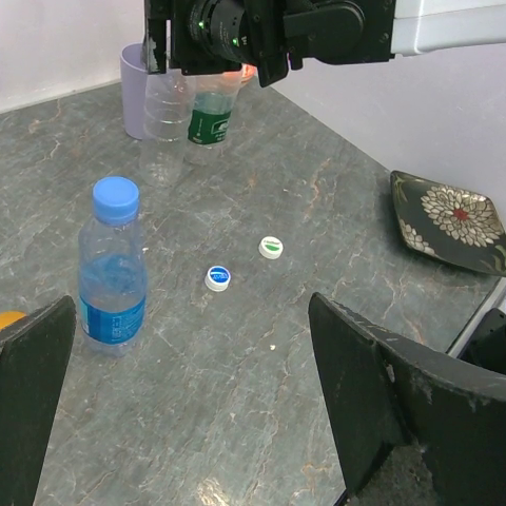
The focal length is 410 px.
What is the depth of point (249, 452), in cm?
41.0
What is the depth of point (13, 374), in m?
0.10
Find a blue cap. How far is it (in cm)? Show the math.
Position in the image: (114, 192)
Endpoints: (115, 176), (115, 225)
Span in the image = 225 - 176 = 49 px
Physical span ≈ 3.6 cm
Depth = focal length · physical span / span in the image = 410 · 3.6 / 49 = 30.1 cm
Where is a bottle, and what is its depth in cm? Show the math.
Position in the image: (112, 269)
Endpoints: (79, 266), (144, 266)
Span in the image = 144 - 79 = 65 px
Physical span ≈ 5.3 cm
Depth = focal length · physical span / span in the image = 410 · 5.3 / 65 = 33.4 cm
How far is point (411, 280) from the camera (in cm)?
60.2
